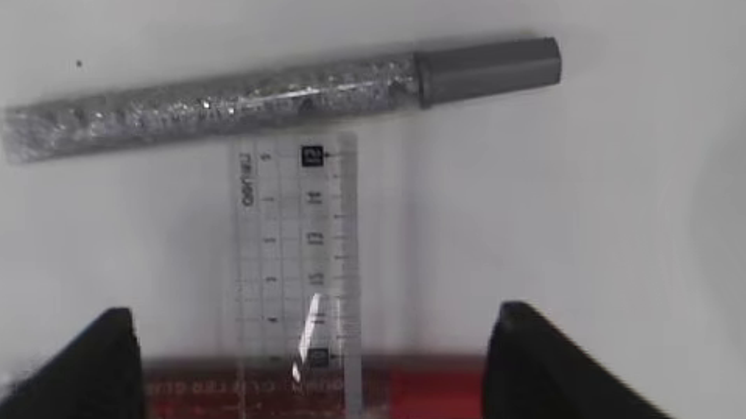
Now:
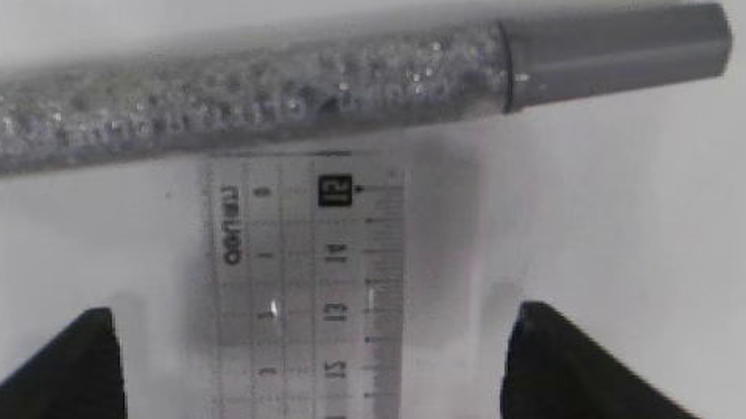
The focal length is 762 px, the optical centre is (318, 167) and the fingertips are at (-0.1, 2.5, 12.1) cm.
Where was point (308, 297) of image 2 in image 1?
[296, 227]
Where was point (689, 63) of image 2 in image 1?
[533, 73]
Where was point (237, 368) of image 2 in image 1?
[251, 276]
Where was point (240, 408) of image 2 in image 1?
[253, 305]
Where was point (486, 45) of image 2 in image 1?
[405, 65]
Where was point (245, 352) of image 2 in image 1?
[256, 265]
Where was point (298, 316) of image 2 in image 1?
[290, 241]
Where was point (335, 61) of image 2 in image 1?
[311, 76]
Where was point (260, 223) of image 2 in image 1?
[265, 177]
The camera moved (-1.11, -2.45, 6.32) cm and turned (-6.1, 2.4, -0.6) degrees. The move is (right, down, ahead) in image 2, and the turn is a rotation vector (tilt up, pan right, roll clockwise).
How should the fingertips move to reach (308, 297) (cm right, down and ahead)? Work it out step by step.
Same point in image 1: (296, 227)
Lens distortion: small
With the camera's turn undone = (296, 227) rotated by (6.1, -2.4, 0.6) degrees = (264, 145)
Disparity in y = 145 - 297 = -152 px
Pixels from centre = 145 - 167 = -22 px
Depth = (focal length × move down - pixels from centre × move ahead) / disparity = (762 × (-2.45) - (-22) × 6.32) / (-152) = (-1866.9 - (-139.04)) / (-152) = -1727.86 / (-152) = 11.4 cm
Right of the camera = (x - centre x) × depth / focal length = (308 - 318) × 11.4 / 762 = -0.1 cm
Down from the camera = (y - centre y) × depth / focal length = (297 - 167) × 11.4 / 762 = 1.9 cm
From the fingertips = (right, down, depth) - fingertips = (-0.1, 1.9, 11.4) - (-0.1, 2.5, 12.1) = (0.0, -0.6, -0.7) cm
Would the fingertips close on that exact spot? yes
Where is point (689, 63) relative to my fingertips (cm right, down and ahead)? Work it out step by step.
Same point in image 1: (533, 73)
Lens distortion: small
With the camera's turn undone = (533, 73) rotated by (6.1, -2.4, 0.6) degrees = (504, -7)
Disparity in x = 504 - 689 = -185 px
Pixels from centre = 504 - 318 = 186 px
Depth = (focal length × move right - pixels from centre × move ahead) / disparity = (762 × (-1.11) - 186 × 6.32) / (-185) = (-845.82 - 1175.52) / (-185) = -2021.34 / (-185) = 10.9 cm
Right of the camera = (x - centre x) × depth / focal length = (689 - 318) × 10.9 / 762 = 5.3 cm
Down from the camera = (y - centre y) × depth / focal length = (63 - 167) × 10.9 / 762 = -1.5 cm
From the fingertips = (right, down, depth) - fingertips = (5.3, -1.5, 10.9) - (-0.1, 2.5, 12.1) = (5.4, -4.0, -1.2) cm
Would the fingertips close on that exact spot? no
